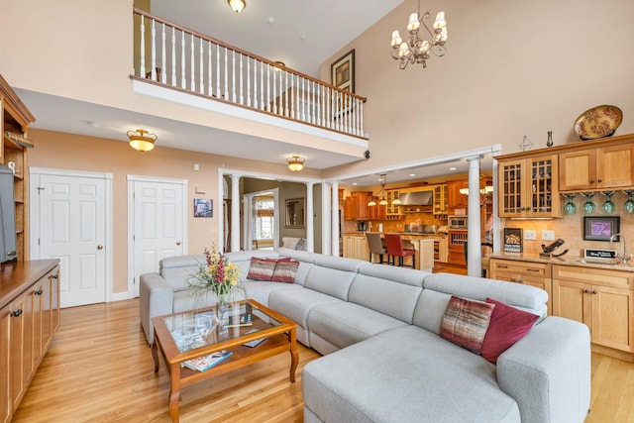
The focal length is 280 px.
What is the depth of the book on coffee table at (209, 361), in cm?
194.0
